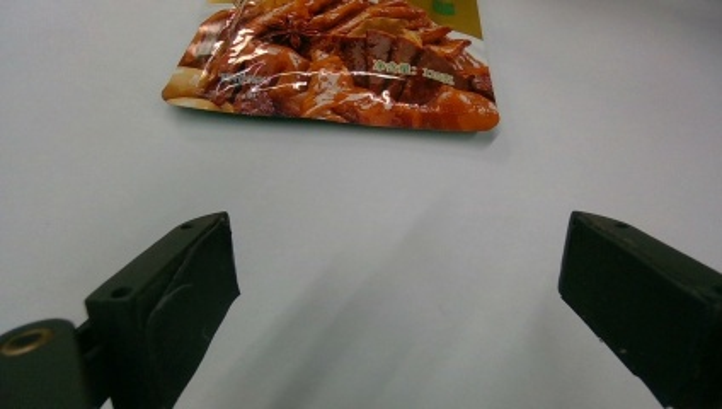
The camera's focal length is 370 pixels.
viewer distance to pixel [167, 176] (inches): 6.5
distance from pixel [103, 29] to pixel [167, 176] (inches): 4.5
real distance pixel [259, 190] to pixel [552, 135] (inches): 5.8
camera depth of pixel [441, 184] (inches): 6.7
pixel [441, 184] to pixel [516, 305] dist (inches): 2.4
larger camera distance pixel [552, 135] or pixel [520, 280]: pixel [552, 135]
